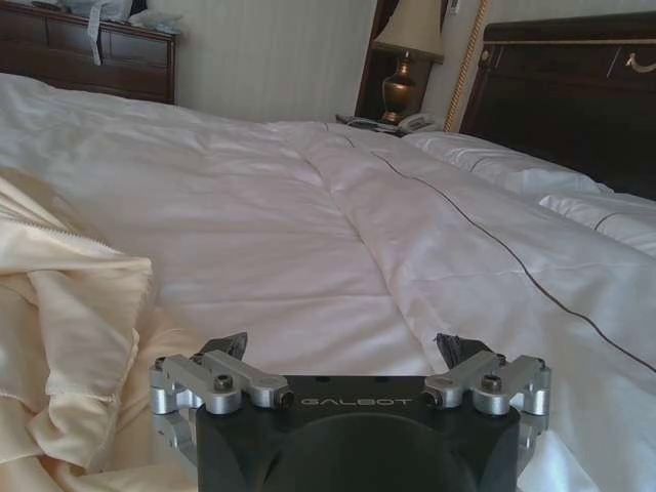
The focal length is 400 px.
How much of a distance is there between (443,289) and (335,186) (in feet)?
1.408

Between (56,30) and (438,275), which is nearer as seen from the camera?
(438,275)

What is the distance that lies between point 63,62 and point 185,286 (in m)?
2.957

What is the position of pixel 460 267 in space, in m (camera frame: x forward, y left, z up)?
(0.540, -0.185, -0.024)

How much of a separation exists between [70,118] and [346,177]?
791mm

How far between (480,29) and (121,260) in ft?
7.595

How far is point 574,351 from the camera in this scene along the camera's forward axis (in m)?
0.406

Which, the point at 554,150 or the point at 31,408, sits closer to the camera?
the point at 31,408

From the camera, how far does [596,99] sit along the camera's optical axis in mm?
1418

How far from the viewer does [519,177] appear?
1291mm

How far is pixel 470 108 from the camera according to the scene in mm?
2052

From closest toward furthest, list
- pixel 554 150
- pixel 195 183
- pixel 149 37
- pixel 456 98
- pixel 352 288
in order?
pixel 352 288 < pixel 195 183 < pixel 554 150 < pixel 456 98 < pixel 149 37

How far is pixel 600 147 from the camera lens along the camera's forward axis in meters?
1.397

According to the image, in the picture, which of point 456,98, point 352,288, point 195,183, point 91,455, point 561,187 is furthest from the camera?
point 456,98

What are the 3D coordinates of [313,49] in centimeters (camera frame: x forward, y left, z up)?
(344.1, 8.8, 171.9)

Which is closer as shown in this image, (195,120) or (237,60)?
(195,120)

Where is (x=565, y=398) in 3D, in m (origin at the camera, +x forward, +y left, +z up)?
(0.340, -0.207, -0.128)

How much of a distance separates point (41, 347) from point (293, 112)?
11.728ft

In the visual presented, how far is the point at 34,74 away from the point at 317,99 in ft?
6.954

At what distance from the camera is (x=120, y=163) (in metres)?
0.787

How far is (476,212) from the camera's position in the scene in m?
0.713

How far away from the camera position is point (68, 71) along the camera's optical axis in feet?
8.694

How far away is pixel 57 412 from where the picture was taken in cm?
24.1
